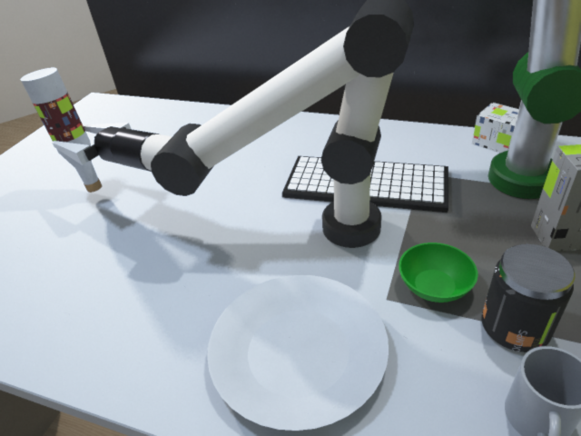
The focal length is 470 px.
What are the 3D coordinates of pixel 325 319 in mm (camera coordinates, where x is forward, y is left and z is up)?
(657, -49, -143)

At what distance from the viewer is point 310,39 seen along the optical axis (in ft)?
3.75

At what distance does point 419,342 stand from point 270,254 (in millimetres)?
276

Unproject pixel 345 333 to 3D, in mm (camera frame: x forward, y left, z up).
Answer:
(635, -75, -158)

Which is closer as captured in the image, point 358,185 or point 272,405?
point 272,405

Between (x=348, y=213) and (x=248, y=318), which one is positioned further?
(x=348, y=213)

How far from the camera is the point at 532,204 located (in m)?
0.81

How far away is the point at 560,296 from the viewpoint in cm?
52.9

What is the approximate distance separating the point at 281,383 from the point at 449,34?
0.84m

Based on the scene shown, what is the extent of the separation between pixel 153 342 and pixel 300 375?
21.6cm

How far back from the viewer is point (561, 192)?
0.67 m

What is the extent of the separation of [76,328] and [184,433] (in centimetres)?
25.0

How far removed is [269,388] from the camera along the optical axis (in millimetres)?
582

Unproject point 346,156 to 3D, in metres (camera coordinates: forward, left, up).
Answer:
(0.662, -0.079, 0.087)

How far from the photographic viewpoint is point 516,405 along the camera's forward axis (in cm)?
50.7

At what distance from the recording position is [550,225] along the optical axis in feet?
2.32

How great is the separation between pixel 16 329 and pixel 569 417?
725 millimetres

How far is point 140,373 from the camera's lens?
0.62 m

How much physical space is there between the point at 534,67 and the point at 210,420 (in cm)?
68.7

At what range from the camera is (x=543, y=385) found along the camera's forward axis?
0.55m
